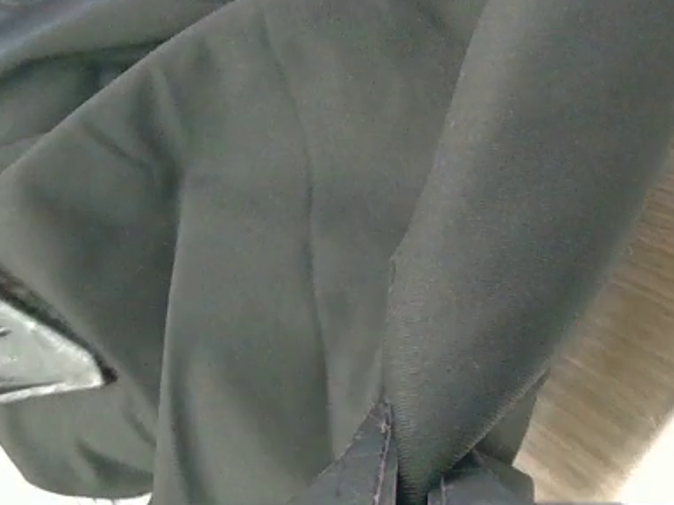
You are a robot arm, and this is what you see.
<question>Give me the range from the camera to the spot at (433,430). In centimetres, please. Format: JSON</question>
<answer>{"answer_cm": 9.9}</answer>
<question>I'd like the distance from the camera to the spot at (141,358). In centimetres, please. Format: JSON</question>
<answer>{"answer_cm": 21.3}</answer>
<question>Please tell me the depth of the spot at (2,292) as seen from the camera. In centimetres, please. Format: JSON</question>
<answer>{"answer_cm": 21.2}</answer>
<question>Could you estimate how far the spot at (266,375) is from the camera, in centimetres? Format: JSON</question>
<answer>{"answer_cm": 20.2}</answer>
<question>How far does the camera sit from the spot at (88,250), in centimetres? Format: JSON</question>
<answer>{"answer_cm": 21.1}</answer>
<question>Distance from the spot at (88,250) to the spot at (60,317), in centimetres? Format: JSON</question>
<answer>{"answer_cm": 2.1}</answer>
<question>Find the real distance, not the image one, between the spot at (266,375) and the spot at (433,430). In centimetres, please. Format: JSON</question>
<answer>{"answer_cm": 10.9}</answer>
